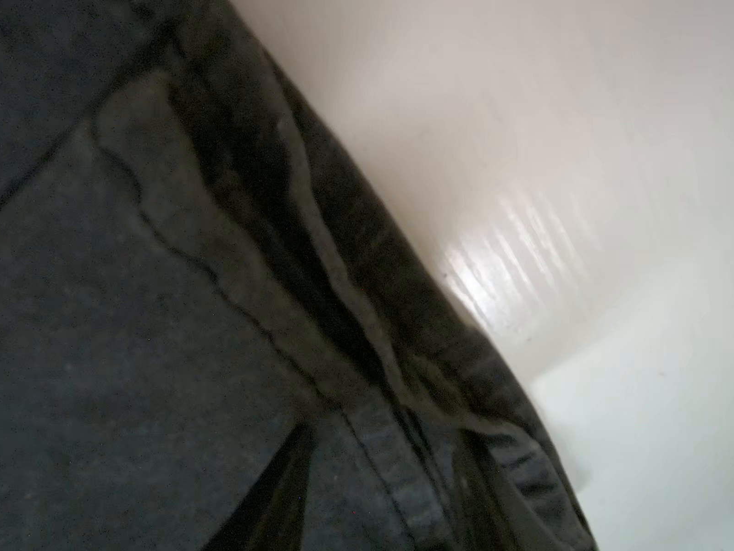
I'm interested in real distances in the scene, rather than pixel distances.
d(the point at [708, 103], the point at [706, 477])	5.1 inches
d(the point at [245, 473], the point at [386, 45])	4.5 inches
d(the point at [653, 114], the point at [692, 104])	0.4 inches
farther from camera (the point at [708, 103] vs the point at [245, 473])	The point at [245, 473]
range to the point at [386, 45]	2.6 inches
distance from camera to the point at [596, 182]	3.0 inches
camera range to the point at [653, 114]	2.8 inches
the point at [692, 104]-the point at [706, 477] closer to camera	The point at [692, 104]
